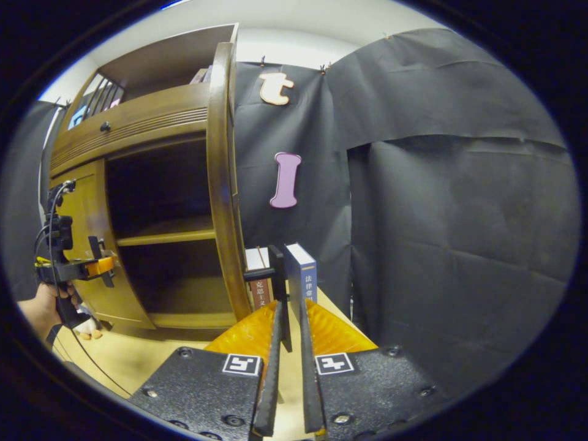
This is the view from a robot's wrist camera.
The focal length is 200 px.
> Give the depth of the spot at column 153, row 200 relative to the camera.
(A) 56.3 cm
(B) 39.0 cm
A
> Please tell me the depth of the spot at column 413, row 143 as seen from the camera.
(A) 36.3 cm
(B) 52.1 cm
B
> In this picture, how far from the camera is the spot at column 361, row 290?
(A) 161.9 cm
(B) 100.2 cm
B
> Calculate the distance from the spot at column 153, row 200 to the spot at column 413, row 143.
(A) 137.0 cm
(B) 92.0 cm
B
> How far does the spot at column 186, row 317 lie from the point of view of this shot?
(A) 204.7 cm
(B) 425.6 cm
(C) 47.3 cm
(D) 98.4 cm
C
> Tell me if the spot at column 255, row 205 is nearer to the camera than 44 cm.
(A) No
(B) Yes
A
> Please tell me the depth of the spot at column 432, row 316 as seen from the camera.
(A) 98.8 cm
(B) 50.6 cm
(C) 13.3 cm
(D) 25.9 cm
B
